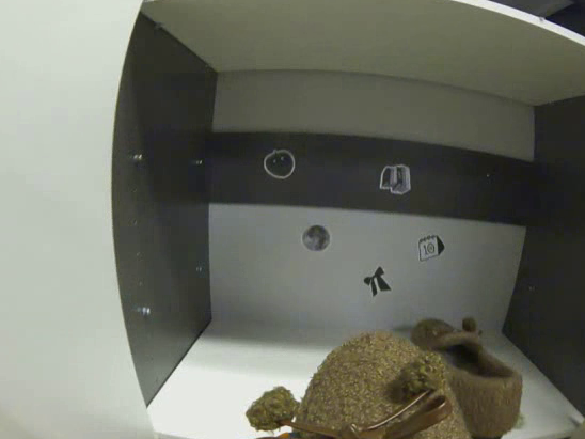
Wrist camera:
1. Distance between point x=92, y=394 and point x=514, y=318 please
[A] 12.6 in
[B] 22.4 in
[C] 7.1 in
B
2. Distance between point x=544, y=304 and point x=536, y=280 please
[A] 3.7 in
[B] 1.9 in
B
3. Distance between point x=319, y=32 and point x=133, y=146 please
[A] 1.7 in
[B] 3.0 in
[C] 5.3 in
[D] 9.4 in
D
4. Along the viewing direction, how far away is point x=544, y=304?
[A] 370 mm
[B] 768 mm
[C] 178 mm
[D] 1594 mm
A
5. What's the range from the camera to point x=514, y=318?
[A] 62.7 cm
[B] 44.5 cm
B
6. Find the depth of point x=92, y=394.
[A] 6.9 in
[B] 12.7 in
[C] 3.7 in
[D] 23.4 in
A
